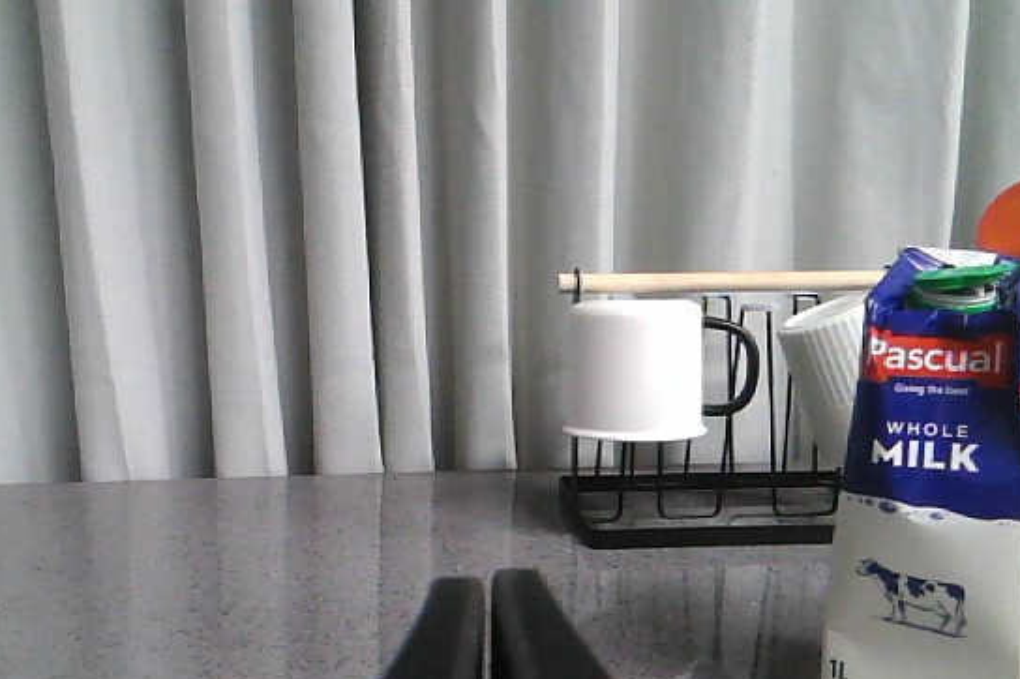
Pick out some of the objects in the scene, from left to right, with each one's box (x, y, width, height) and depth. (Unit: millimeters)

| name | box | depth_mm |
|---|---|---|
| black wire rack | [559, 270, 322, 280] | 731 |
| white mug | [564, 298, 195, 145] | 568 |
| white mug | [776, 294, 88, 173] | 588 |

